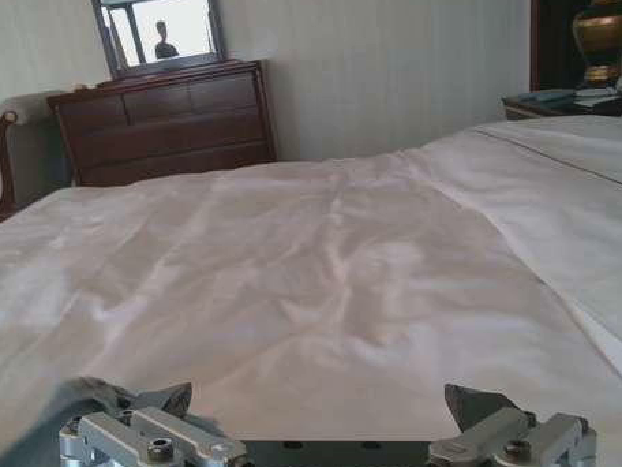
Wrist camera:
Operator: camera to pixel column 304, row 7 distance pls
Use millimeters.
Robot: 3267 millimeters
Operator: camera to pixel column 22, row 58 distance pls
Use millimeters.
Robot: 3312 millimeters
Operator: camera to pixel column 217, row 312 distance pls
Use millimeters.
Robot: 643 millimeters
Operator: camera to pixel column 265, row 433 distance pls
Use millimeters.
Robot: 438 millimeters
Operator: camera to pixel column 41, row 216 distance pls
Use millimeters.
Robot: 1276 millimeters
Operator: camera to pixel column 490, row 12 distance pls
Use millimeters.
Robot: 3296 millimeters
